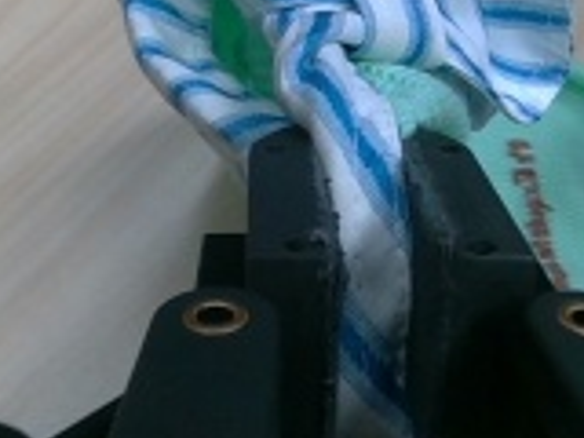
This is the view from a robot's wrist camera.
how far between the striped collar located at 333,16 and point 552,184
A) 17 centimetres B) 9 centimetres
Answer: A)
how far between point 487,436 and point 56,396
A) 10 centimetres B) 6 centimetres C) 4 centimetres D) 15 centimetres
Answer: D)
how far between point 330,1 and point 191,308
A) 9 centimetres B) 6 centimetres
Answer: B)
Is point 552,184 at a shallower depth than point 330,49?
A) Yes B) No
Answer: B)
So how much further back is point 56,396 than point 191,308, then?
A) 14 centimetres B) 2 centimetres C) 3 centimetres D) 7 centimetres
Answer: A)
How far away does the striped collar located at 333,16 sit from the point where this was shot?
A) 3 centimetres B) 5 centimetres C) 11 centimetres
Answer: C)
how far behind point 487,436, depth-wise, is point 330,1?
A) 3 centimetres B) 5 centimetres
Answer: A)
